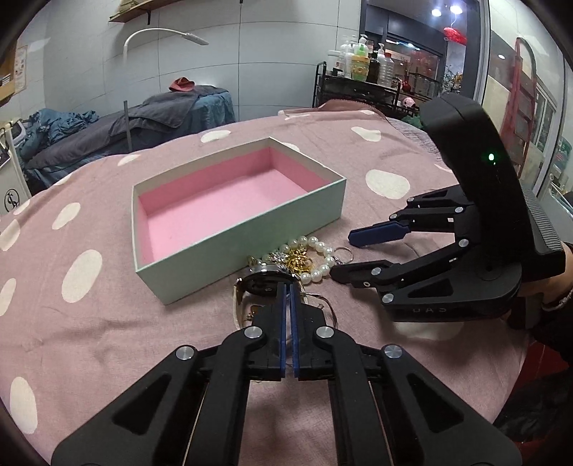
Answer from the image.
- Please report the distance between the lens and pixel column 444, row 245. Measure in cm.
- About 18.9 cm from the camera.
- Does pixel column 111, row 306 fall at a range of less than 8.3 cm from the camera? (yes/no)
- no
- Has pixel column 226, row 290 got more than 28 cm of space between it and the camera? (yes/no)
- no
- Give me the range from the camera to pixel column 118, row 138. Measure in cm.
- I'd estimate 66.8 cm.
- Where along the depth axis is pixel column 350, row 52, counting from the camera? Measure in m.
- About 0.750 m from the camera.
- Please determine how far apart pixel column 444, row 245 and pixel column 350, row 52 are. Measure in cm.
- Best guess: 103.6 cm.
